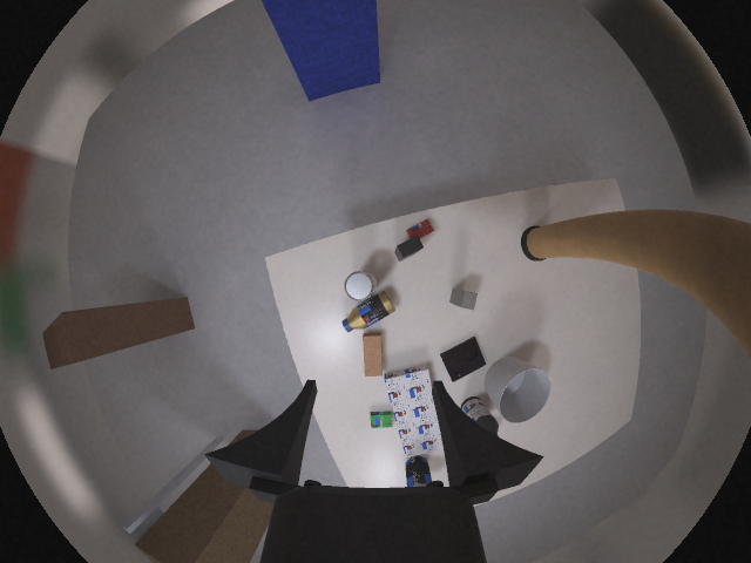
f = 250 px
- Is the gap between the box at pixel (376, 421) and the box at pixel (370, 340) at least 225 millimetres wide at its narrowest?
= nope
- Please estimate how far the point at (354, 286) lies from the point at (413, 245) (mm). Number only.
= 125
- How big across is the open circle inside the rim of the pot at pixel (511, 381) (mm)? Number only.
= 136
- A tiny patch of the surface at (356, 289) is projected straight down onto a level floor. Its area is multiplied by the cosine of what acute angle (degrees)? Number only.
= 0
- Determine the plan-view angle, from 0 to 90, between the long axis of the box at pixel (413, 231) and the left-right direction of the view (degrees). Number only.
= 29
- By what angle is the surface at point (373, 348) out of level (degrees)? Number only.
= 0
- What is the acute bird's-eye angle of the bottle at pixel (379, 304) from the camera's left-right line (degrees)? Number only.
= 31
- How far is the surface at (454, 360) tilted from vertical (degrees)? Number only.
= 90
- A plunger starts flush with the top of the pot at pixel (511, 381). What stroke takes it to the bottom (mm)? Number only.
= 117
